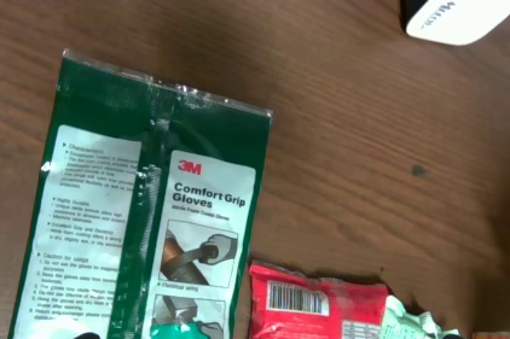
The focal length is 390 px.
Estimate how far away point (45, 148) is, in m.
0.238
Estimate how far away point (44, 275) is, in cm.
22.9
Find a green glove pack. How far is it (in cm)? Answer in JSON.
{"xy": [155, 156], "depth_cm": 25.5}
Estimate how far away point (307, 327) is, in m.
0.264
